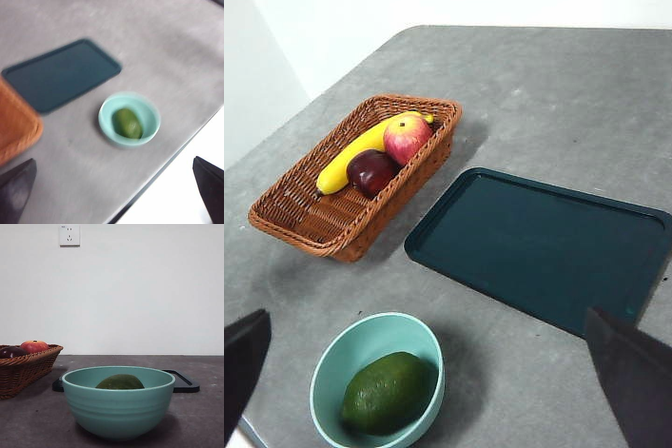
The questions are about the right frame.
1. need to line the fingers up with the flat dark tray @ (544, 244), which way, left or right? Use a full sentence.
From the hand's current position, the flat dark tray @ (544, 244) is to the right.
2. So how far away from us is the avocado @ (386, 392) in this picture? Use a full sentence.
The scene depth at the avocado @ (386, 392) is 36.1cm.
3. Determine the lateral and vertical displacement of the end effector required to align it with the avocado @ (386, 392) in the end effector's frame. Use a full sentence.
Aiming the tool tip at the avocado @ (386, 392) without moving forward requires 3.4cm to the left and 19.4cm down.
